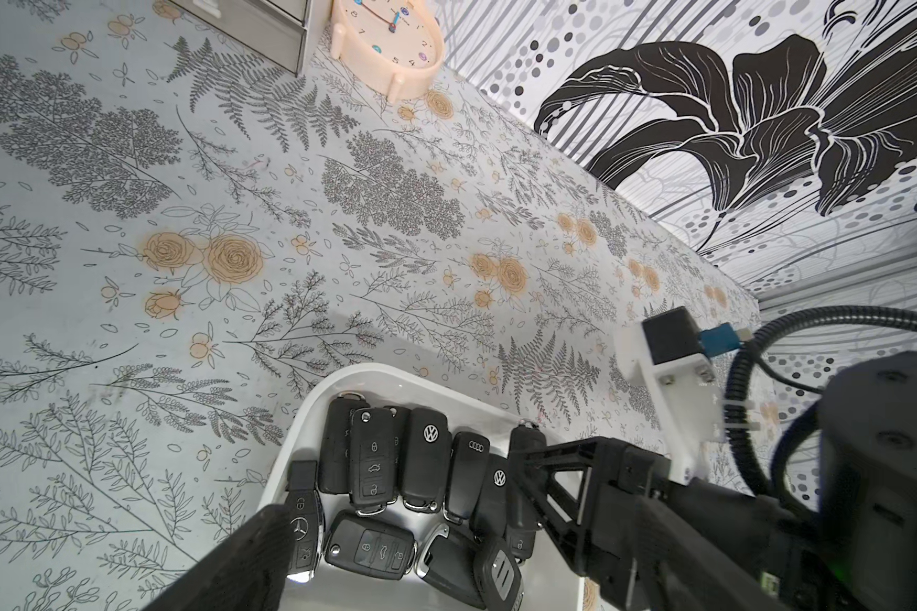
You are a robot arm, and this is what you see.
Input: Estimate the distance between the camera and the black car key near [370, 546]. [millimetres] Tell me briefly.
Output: 257 mm from the camera.
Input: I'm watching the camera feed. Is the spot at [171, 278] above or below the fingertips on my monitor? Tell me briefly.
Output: In the picture, the spot at [171, 278] is above the fingertips.
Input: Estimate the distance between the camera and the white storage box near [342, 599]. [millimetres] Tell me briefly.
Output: 256 mm from the camera.
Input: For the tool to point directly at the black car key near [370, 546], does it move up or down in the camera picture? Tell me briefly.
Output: Needs to go down.
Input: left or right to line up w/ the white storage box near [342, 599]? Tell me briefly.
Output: It's left for the white storage box near [342, 599].
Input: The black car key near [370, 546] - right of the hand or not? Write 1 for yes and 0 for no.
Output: 0
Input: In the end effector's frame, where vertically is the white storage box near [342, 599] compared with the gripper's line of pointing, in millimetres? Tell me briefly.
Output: Estimate: 199 mm down.
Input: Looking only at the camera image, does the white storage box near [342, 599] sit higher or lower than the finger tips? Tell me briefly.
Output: In the camera image, the white storage box near [342, 599] appears lower than the finger tips.
